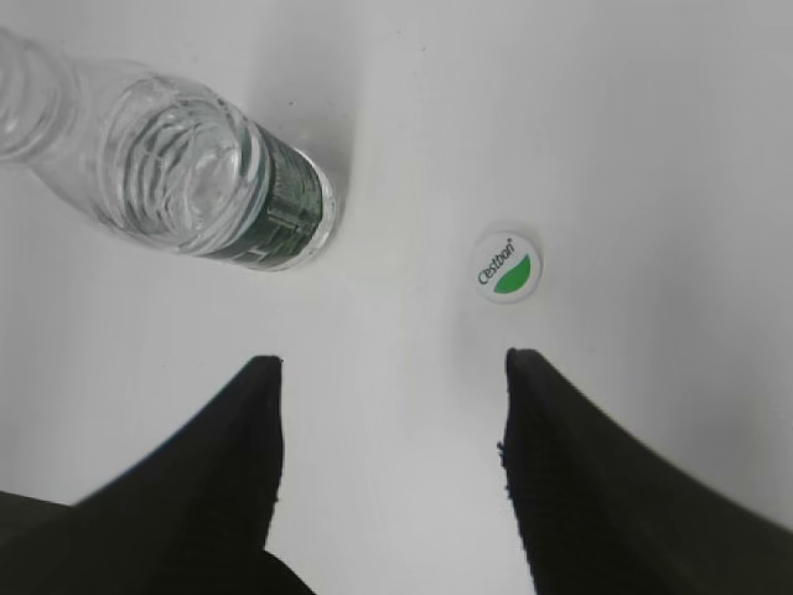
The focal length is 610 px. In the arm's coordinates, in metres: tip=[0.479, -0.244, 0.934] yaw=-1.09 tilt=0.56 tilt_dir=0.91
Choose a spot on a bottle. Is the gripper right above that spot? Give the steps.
Bottle: at (155, 158)
Where the gripper would land: (477, 356)
Gap right in the picture ~ -0.079 m
Gap up in the picture ~ 0.064 m
Picture right, in the arm's axes = (cos(yaw), sin(yaw)) = (cos(-1.09), sin(-1.09)) = (0.462, -0.887)
Picture up, in the arm's axes = (-sin(yaw), cos(yaw)) = (0.887, 0.462)
Move = gap right * picture right + gap up * picture up = -0.079 * (0.462, -0.887) + 0.064 * (0.887, 0.462) = (0.020, 0.100) m
Goal = tip + move = (0.479, -0.244) + (0.020, 0.100) = (0.499, -0.144) m
Distance to move = sqrt(0.020**2 + 0.100**2) = 0.102 m
Lined up (within 0.02 m)? 0.102 >= 0.02, so no
